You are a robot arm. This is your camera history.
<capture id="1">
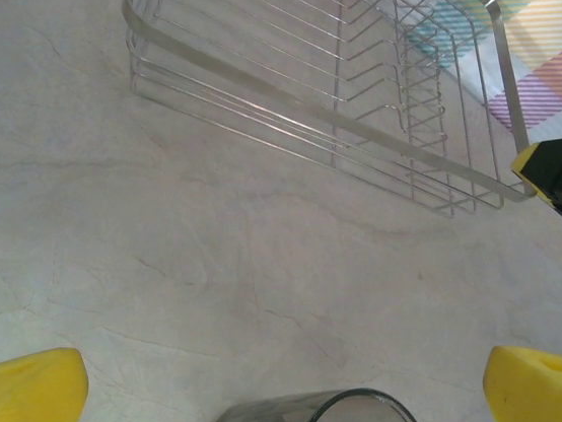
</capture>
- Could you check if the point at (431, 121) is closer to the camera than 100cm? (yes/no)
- Yes
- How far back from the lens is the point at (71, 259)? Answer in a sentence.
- From the viewpoint of this photo, the point at (71, 259) is 27.3cm away.
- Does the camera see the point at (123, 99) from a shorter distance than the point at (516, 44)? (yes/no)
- Yes
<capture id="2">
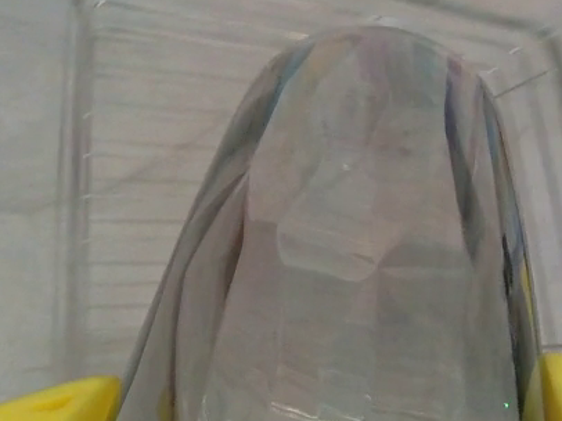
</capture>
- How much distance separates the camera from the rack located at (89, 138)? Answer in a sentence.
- The rack located at (89, 138) lies at roughly 40.4cm from the camera.
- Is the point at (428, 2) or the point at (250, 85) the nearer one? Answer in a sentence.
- Of the point at (428, 2) and the point at (250, 85), the shallower in depth is the point at (250, 85).
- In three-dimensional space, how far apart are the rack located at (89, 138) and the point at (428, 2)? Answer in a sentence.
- Going straight from the rack located at (89, 138) to the point at (428, 2) covers 38.7cm.
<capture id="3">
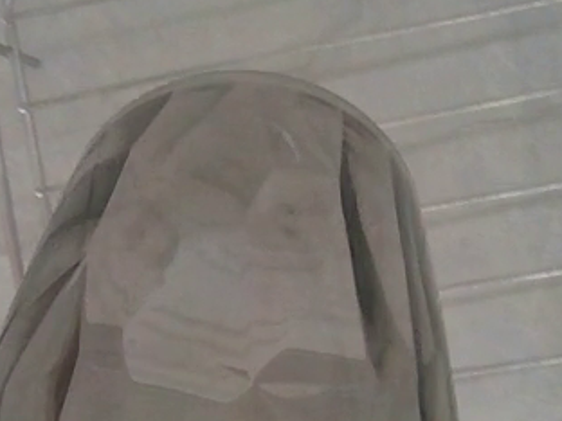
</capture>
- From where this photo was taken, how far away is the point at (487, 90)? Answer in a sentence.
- The camera sees the point at (487, 90) at a depth of 28.4cm.
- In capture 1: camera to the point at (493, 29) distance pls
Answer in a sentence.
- The range from the camera to the point at (493, 29) is 55.6cm.
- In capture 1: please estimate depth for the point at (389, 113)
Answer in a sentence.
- The distance from the camera to the point at (389, 113) comes out to 50.8cm.
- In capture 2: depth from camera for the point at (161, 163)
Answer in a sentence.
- The distance from the camera to the point at (161, 163) is 42.0cm.
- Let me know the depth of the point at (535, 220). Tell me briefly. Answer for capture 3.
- The scene depth at the point at (535, 220) is 28.7cm.
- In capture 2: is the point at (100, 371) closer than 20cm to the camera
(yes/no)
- No
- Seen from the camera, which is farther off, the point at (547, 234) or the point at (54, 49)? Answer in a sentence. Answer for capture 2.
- Of the point at (547, 234) and the point at (54, 49), the camera is farther from the point at (547, 234).
